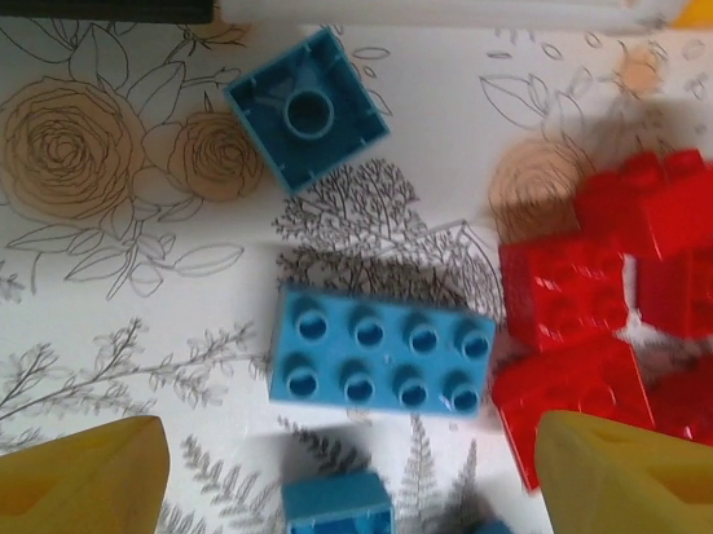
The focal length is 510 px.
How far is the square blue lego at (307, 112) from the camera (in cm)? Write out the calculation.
Actual span ≈ 3.1 cm
Edges: (276, 60), (338, 164)
Span in the image = √((338 - 276)² + (164 - 60)²) = 121 px
Distance from the camera = focal length × actual span / span in the image = 510 × 3.1 / 121 = 13.1 cm
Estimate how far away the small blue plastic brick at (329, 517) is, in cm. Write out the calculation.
Actual span ≈ 3.1 cm
Edges: (286, 517), (392, 517)
Span in the image = 392 - 286 = 106 px
Distance from the camera = focal length × actual span / span in the image = 510 × 3.1 / 106 = 14.9 cm
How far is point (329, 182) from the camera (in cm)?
15.5
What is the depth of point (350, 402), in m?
0.139
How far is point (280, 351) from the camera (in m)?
0.138
